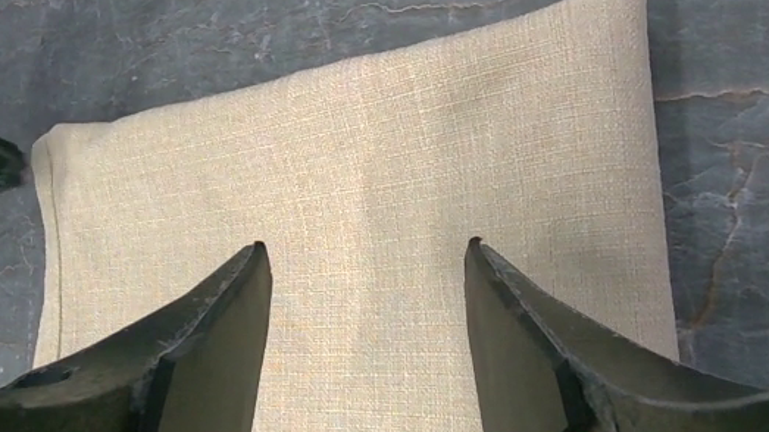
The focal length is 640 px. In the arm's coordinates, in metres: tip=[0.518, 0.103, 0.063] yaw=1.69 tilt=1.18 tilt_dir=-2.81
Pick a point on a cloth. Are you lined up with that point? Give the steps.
Cloth: at (465, 135)
Going straight down, the gripper lands at: (444, 276)
Error right in the image ≈ 0.012 m
Error up in the image ≈ 0.039 m
Image right, in the arm's axes = (cos(yaw), sin(yaw)) = (cos(1.69), sin(1.69)) = (-0.119, 0.993)
Image up, in the arm's axes = (-sin(yaw), cos(yaw)) = (-0.993, -0.119)
Move = error right · image right + error up · image up = 0.012 · (-0.119, 0.993) + 0.039 · (-0.993, -0.119) = (-0.040, 0.007) m
Target = tip + move = (0.518, 0.103) + (-0.040, 0.007) = (0.478, 0.110) m
Length of the move = √((-0.040)² + 0.007²) = 0.041 m
Lined up (within 0.02 m)? 0.041 ≥ 0.02, so no
